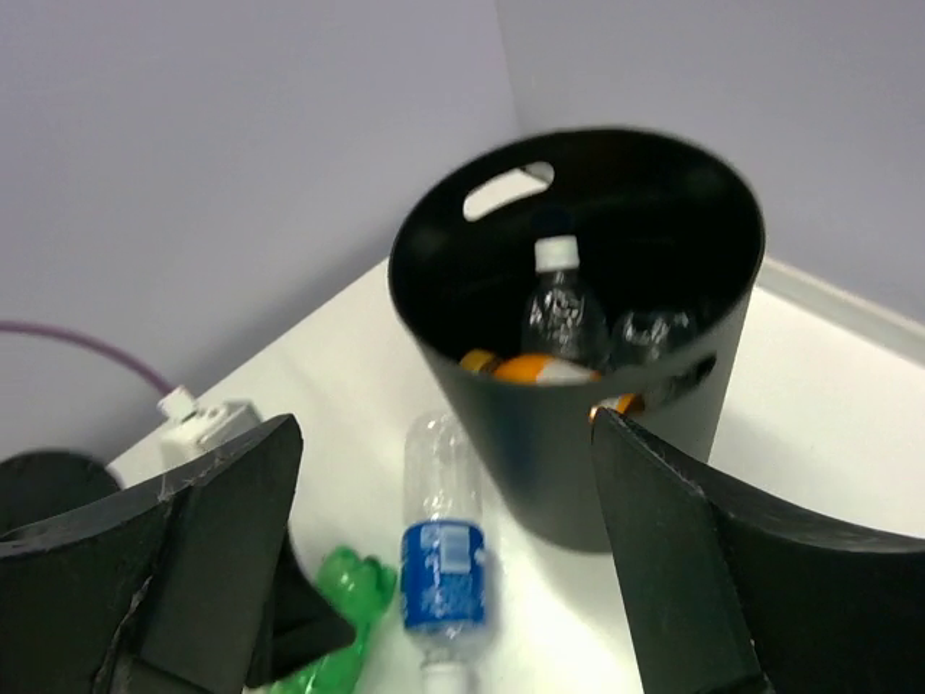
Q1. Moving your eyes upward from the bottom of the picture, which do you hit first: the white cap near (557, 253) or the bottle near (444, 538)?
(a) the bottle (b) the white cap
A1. a

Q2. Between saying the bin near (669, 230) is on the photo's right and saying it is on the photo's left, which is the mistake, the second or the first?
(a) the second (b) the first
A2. a

